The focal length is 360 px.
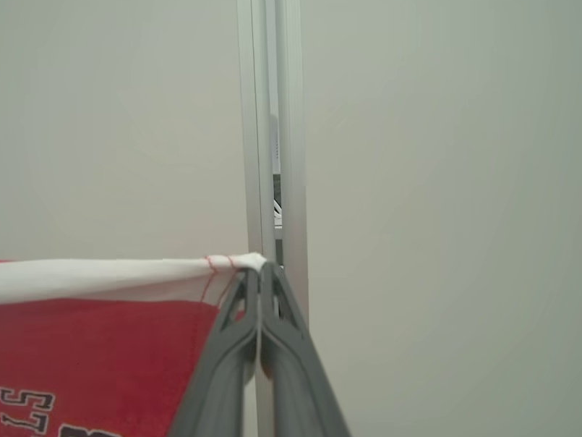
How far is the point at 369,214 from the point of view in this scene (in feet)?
1.527

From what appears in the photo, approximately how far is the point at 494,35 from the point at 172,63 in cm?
39.0

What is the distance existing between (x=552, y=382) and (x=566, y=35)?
15.83 inches

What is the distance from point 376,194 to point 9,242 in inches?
21.76

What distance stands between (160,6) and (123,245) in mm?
328

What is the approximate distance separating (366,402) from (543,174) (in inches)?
13.90

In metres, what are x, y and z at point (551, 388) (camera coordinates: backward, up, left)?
(-0.441, -0.207, -0.317)

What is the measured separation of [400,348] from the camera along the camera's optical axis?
1.523 ft

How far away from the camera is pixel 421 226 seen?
45.7 cm

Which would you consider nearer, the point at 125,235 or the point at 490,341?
the point at 490,341

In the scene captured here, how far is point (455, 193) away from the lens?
0.451 meters

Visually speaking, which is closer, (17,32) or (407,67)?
(407,67)

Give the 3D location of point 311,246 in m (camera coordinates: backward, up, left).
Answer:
(-0.479, -0.038, -0.026)

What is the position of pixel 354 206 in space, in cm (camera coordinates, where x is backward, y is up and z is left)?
(-46.8, 1.4, -8.0)

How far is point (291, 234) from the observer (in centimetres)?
48.2

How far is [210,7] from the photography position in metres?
0.464

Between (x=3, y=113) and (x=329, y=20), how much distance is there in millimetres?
492

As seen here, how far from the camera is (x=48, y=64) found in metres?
0.493

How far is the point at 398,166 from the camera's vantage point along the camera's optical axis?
45.8 centimetres

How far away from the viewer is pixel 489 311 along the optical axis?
449mm
